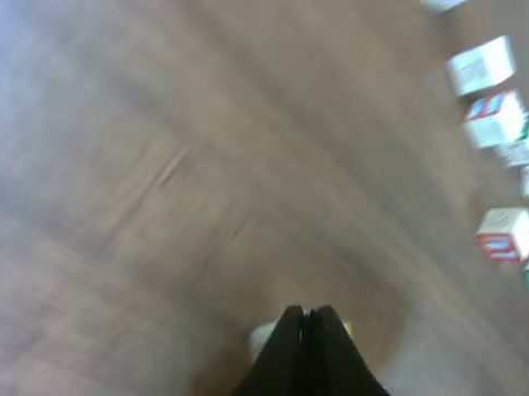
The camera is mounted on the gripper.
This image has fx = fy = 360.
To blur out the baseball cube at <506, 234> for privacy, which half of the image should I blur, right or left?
right

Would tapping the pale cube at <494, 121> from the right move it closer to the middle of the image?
yes

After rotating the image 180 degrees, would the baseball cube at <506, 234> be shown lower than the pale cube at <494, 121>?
no

